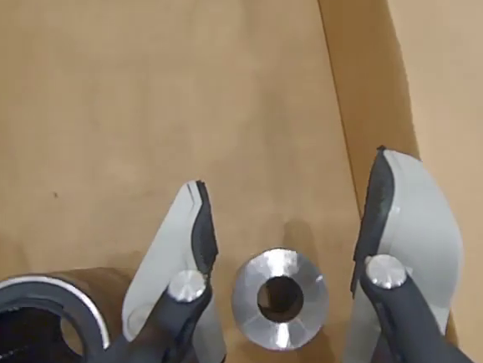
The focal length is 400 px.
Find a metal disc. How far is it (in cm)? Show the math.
Pixel: (287, 329)
Edge pixels: (244, 264), (314, 334)
Size in pixels = sqrt((314 - 244)**2 + (334 - 264)**2) = 99 px
Actual size ~ 3.9 cm
Distance = focal length * actual size / size in pixels = 400 * 3.9 / 99 = 15.8 cm
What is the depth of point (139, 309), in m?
0.091
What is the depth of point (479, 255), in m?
0.160
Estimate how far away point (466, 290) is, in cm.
15.3
